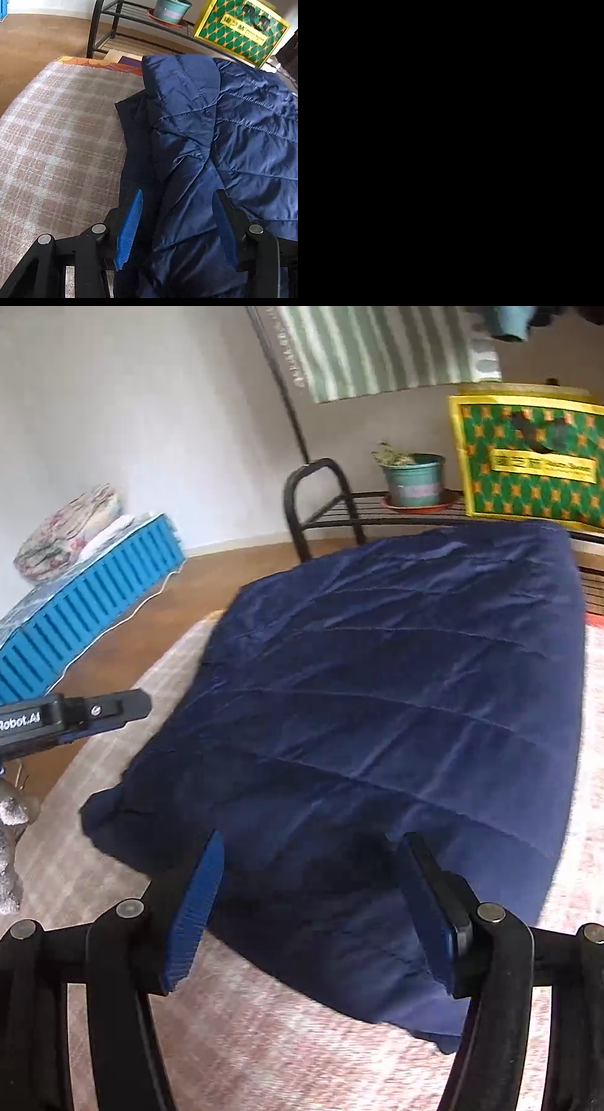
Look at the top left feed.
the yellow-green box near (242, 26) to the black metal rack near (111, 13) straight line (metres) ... 0.498
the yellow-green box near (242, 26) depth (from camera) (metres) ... 0.521
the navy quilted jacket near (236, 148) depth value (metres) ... 0.166
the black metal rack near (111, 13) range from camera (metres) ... 0.582
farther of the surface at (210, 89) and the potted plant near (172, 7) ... potted plant near (172, 7)
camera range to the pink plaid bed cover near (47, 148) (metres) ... 0.203
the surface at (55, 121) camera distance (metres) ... 0.225
